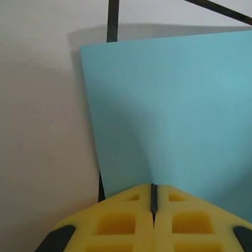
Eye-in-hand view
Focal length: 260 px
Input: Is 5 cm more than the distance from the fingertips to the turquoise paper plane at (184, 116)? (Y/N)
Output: Y
